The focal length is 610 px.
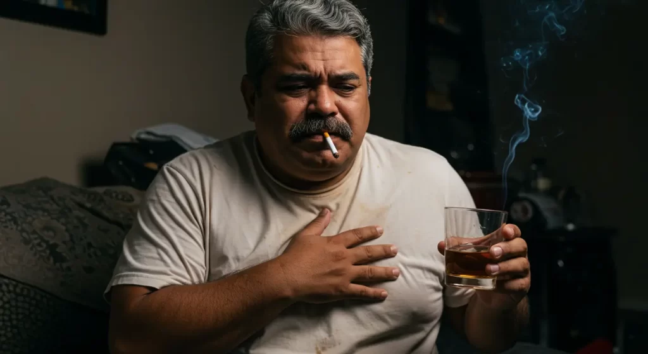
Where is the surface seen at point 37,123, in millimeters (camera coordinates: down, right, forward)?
(-212, -1140, 2443)

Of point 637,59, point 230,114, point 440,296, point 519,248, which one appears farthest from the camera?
point 230,114

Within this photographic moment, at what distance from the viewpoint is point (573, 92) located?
2.64 m

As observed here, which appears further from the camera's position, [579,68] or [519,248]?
[579,68]

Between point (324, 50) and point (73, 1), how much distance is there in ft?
5.35

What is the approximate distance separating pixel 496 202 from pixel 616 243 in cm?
53

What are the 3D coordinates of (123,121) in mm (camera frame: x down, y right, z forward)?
(-252, -918, 2812)

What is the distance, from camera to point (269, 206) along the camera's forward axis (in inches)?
56.5

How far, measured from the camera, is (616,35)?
2473mm

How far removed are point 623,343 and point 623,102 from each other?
3.28 feet

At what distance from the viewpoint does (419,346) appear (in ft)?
4.67

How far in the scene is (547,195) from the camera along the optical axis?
2.69 metres

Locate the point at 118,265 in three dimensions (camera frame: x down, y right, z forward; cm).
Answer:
(20, -45, 135)

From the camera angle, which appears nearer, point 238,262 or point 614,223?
point 238,262

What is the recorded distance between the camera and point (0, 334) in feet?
4.85

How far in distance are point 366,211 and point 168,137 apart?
4.48 feet

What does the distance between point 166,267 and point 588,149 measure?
6.67ft

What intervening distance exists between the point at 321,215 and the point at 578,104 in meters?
1.70

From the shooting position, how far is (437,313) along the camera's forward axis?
1438 millimetres

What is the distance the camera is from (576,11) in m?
2.57

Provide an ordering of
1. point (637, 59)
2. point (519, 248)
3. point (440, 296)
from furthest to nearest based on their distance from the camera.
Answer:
point (637, 59) > point (440, 296) > point (519, 248)

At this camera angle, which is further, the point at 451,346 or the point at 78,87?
the point at 78,87

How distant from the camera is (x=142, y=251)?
4.37ft
